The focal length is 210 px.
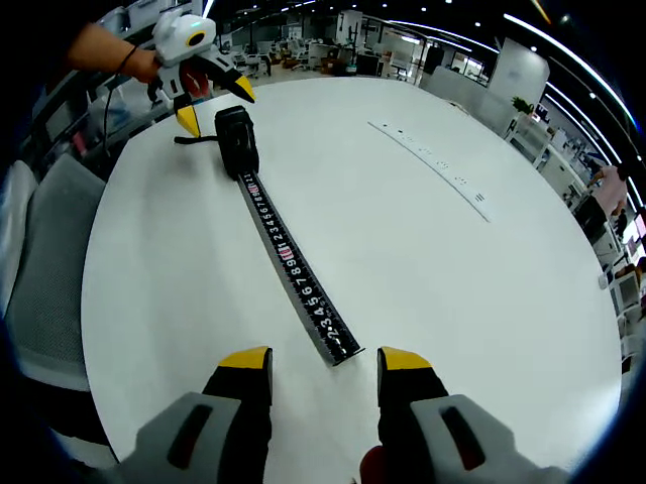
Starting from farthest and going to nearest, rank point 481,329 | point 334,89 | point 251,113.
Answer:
point 334,89, point 251,113, point 481,329

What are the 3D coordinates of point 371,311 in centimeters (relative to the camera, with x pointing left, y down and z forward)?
(-3.9, 5.3, 17.7)

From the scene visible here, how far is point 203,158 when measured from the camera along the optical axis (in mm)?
285

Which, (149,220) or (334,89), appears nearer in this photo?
(149,220)

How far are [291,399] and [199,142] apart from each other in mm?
428

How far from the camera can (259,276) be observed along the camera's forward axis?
0.611 ft

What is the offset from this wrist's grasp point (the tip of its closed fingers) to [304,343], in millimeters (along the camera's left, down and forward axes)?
(22, 13, 33)

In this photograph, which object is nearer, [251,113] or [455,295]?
[455,295]

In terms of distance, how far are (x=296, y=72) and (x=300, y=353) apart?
207.69 inches

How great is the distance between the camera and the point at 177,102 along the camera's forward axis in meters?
0.175

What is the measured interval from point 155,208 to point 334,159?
0.882ft

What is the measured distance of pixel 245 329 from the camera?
160 mm

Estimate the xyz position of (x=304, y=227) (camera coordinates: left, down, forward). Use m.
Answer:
(0.024, -0.023, 0.220)

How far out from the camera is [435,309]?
0.591 ft

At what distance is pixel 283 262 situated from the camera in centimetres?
18.2

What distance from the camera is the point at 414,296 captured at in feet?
0.611

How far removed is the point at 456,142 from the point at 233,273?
0.531 m

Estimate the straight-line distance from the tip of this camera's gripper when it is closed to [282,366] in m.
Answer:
0.054

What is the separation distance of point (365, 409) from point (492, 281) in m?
0.202

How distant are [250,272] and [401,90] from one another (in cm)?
85.8

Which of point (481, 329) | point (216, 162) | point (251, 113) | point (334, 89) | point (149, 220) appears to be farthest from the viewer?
point (334, 89)

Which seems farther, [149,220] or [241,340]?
[149,220]

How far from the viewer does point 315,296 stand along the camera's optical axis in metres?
0.165

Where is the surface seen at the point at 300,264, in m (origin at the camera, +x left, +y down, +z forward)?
(0.023, 0.013, 0.182)

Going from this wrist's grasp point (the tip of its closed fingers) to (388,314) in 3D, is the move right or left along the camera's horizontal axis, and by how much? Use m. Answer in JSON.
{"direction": "right", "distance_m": 0.049}

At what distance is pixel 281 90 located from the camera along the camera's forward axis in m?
0.500

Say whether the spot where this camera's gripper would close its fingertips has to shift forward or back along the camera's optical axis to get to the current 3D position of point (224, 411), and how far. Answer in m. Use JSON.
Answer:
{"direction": "back", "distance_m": 0.076}
